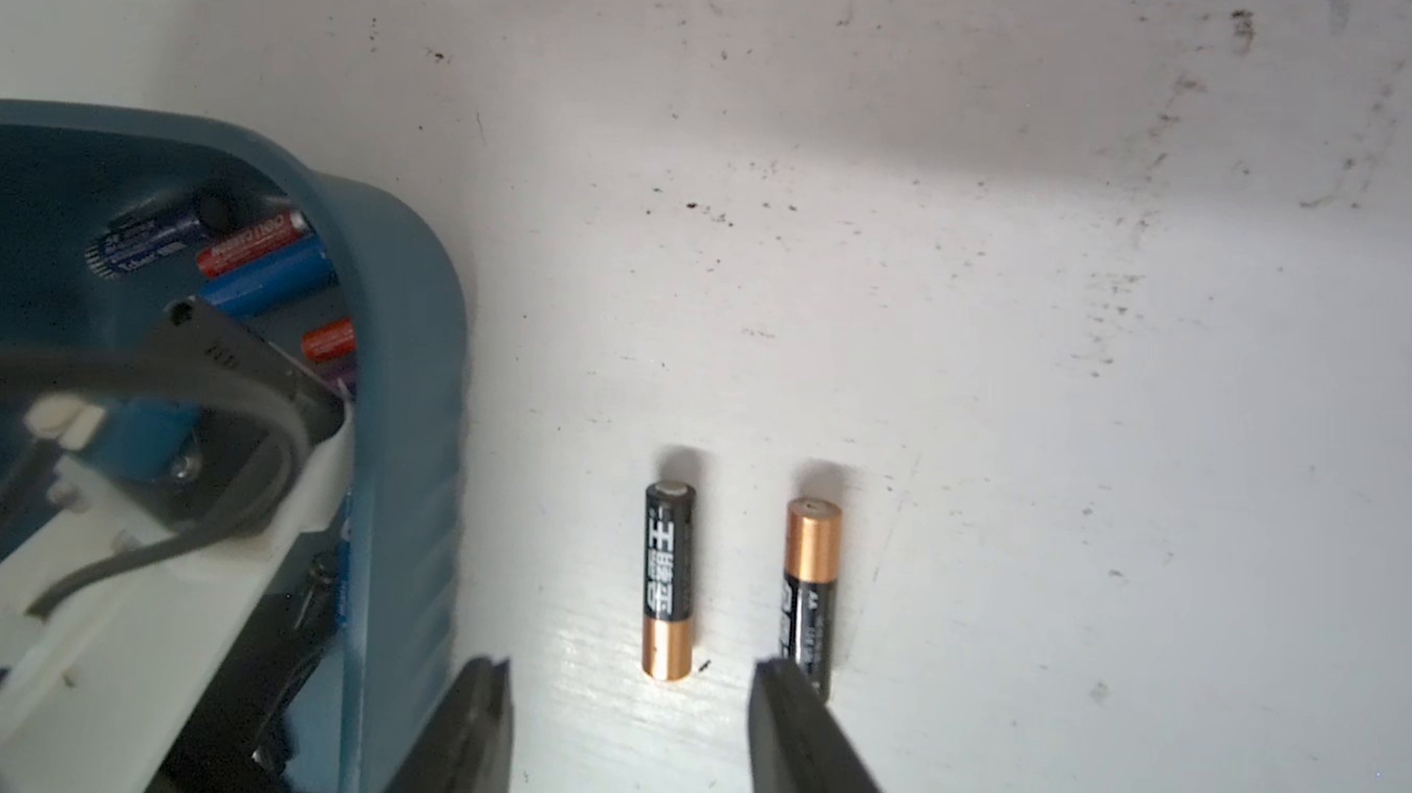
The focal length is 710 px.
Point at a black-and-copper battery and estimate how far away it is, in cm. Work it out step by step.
Location: (670, 499)
Edges: (666, 680), (669, 481)
Apparent span = sqrt((669 - 666)^2 + (680 - 481)^2) = 199 px
Physical span: about 5.1 cm
Distance from the camera = focal length * physical span / apparent span = 710 * 5.1 / 199 = 18.2 cm
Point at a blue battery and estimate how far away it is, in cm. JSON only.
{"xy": [292, 271], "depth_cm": 20.9}
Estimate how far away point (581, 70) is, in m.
0.20
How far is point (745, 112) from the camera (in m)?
0.18
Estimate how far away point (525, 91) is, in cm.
19.9
